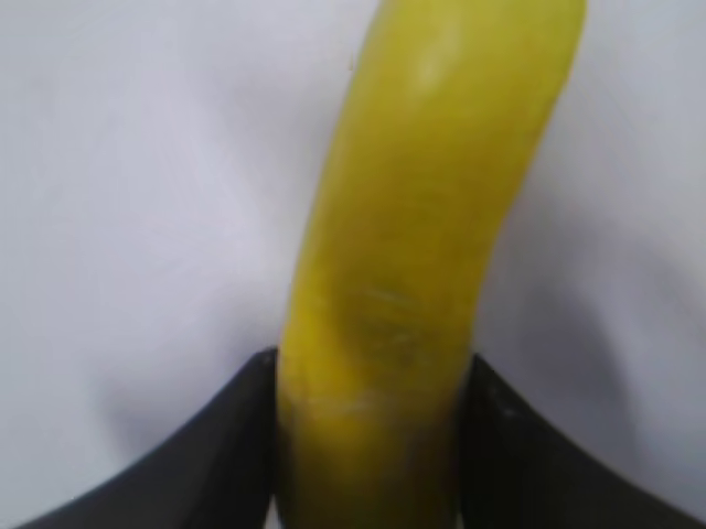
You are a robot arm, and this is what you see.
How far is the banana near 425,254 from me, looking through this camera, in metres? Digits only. 0.102
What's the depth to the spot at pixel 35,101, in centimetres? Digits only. 10.5
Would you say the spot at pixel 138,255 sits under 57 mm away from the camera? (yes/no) no
